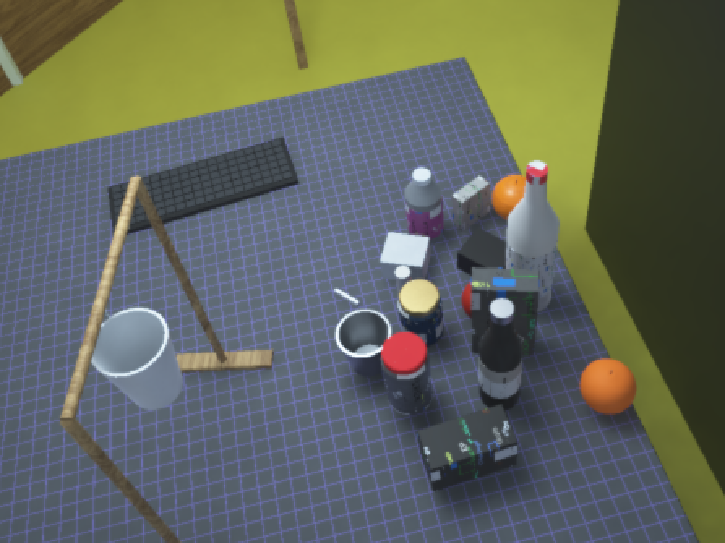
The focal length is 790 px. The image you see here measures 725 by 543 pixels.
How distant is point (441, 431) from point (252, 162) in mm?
702

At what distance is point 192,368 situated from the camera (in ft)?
4.258

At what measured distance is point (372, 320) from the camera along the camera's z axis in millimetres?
1249

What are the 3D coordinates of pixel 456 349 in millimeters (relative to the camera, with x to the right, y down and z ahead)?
(150, 123, 1274)

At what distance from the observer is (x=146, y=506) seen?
94.8 centimetres

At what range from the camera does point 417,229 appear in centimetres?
137.4

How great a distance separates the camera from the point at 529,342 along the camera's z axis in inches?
48.07

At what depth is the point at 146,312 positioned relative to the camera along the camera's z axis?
876 mm

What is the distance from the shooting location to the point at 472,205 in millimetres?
1378

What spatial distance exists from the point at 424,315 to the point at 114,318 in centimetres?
49.2

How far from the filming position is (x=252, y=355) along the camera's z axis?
129.8 cm

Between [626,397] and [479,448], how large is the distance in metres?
0.228

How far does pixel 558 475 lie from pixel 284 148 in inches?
32.06

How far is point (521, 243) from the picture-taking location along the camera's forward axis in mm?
1161

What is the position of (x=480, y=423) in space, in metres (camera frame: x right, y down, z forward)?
(0.164, 0.209, 1.111)

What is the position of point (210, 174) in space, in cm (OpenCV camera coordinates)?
(-29.8, -19.2, 155.4)
